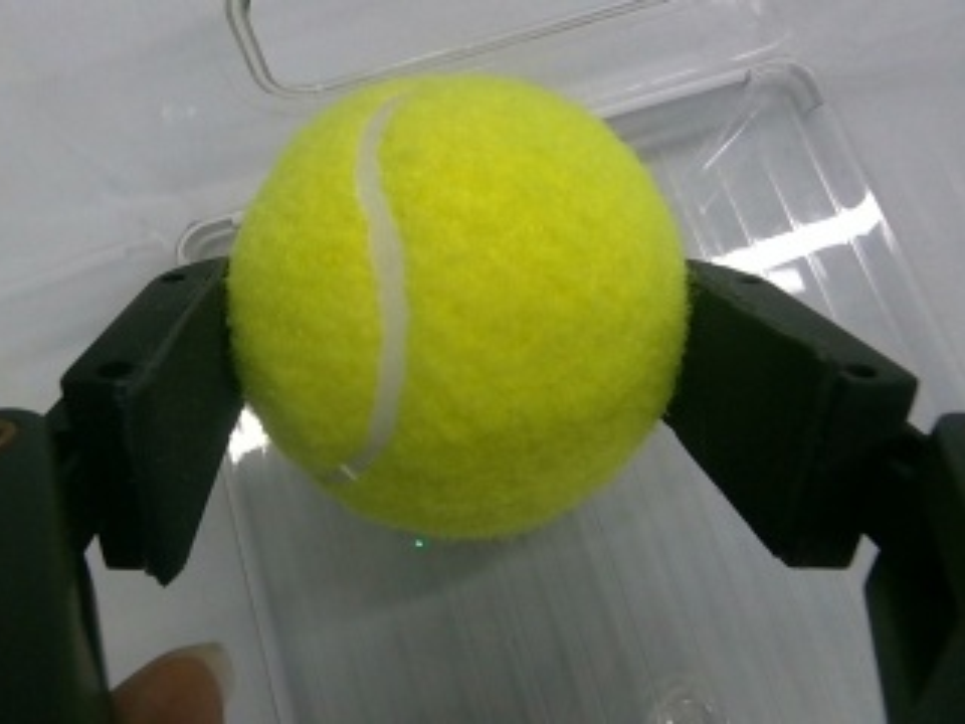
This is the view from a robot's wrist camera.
**Question:** Let's figure out how wide the yellow-green tennis ball at (x=456, y=276) is. Tell me briefly.
**Answer:** roughly 66 mm

